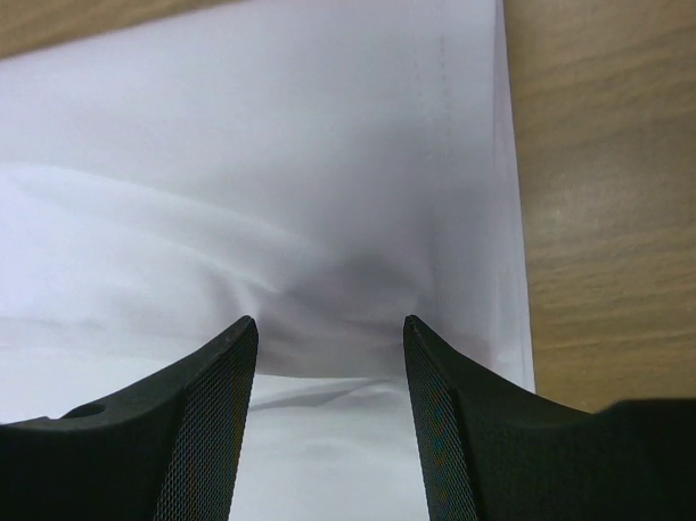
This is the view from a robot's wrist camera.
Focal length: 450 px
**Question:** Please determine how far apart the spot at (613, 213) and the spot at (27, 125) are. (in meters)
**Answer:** ~0.193 meters.

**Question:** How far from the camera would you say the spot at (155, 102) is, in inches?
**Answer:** ~5.6 inches.

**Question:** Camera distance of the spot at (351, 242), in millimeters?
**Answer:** ~149 millimeters.

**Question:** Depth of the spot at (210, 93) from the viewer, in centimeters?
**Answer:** ~13.7 centimeters.

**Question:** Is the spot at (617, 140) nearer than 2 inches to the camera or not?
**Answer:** No.

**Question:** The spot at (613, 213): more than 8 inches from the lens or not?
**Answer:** No.

